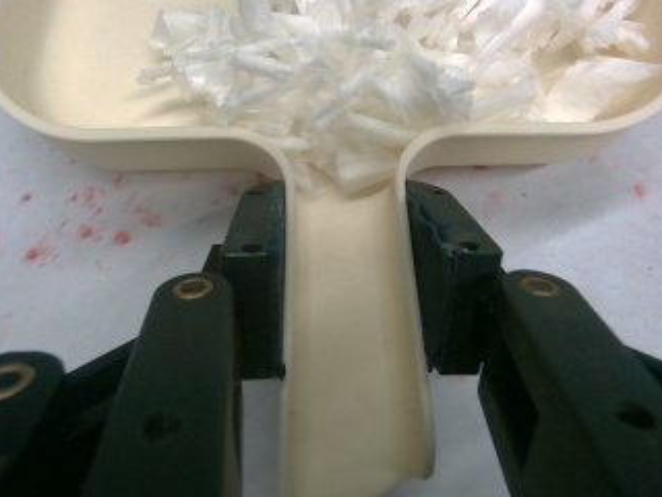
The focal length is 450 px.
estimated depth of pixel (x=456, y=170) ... 12.8 cm
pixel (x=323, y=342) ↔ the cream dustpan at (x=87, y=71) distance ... 9.8 cm
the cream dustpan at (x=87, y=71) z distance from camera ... 12.0 cm
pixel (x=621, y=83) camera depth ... 10.9 cm
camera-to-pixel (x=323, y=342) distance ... 9.3 cm
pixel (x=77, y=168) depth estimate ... 12.5 cm
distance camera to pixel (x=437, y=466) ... 10.9 cm
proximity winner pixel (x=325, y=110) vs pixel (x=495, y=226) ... pixel (x=325, y=110)
